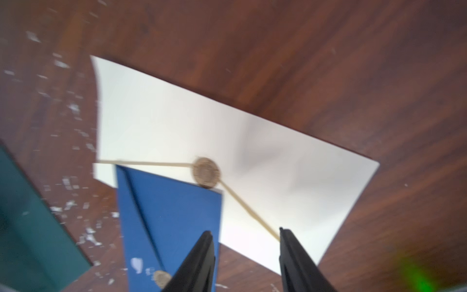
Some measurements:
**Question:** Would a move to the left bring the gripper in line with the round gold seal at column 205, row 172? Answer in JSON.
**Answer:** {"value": true}

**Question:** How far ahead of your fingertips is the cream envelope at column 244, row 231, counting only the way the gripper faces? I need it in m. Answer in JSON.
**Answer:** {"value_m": 0.032}

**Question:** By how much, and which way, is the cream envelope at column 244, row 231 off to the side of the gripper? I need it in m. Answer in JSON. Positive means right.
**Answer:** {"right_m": 0.005}

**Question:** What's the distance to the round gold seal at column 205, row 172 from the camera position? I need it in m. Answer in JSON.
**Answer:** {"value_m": 0.142}

